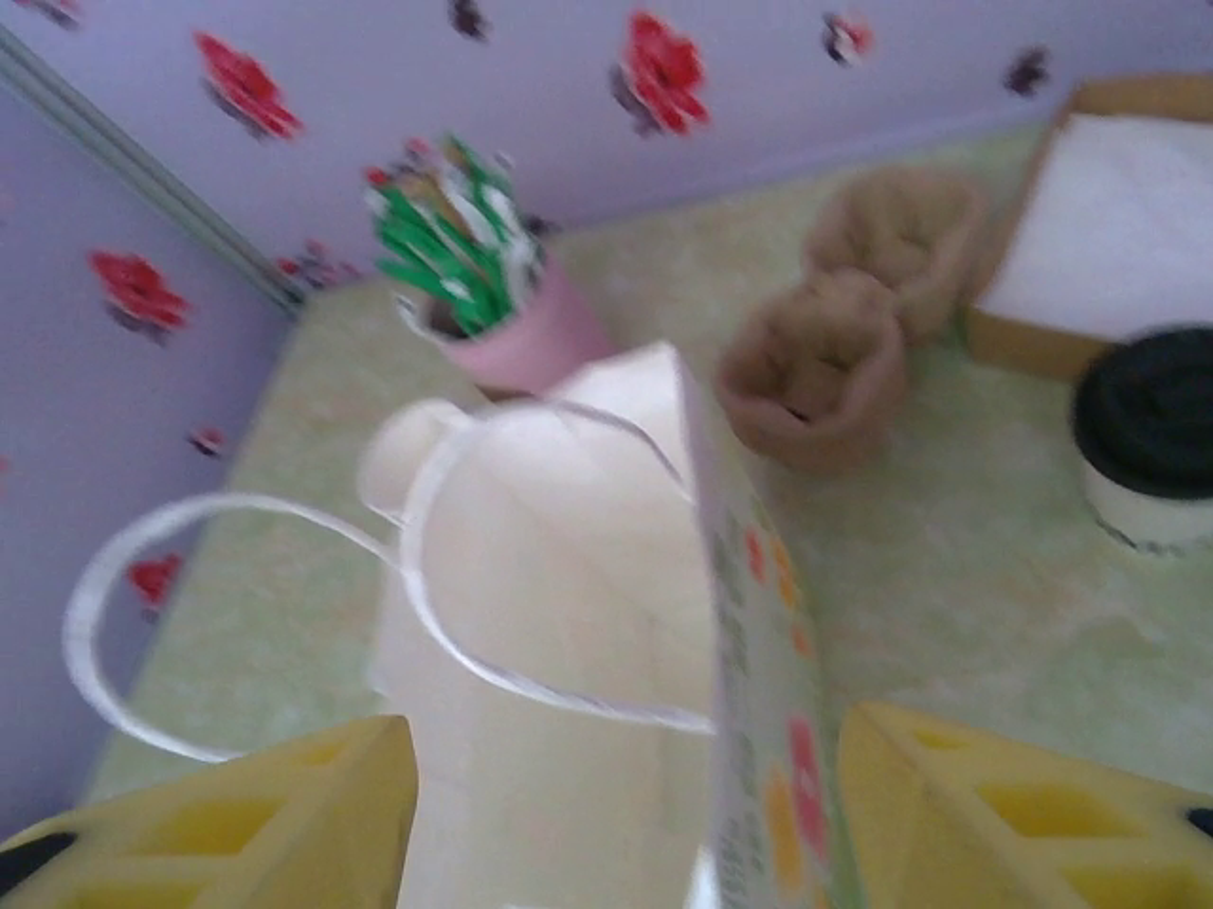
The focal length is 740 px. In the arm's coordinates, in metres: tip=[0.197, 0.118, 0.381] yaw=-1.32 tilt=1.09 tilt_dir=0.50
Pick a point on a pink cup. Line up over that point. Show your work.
Pink cup: at (544, 341)
Going straight down, the gripper lands at: (944, 897)
Offset right in the image ≈ -0.169 m
Offset up in the image ≈ 0.339 m
Image right, in the arm's axes = (cos(yaw), sin(yaw)) = (cos(-1.32), sin(-1.32)) = (0.248, -0.969)
Image up, in the arm's axes = (-sin(yaw), cos(yaw)) = (0.969, 0.248)
Move = offset right × image right + offset up × image up = -0.169 × (0.248, -0.969) + 0.339 × (0.969, 0.248) = (0.287, 0.248) m
Goal = tip + move = (0.197, 0.118) + (0.287, 0.248) = (0.484, 0.366) m
Distance to move = √(0.287² + 0.248²) = 0.379 m
Lined up to begin with (within 0.02 m)? 0.379 ≥ 0.02, so no
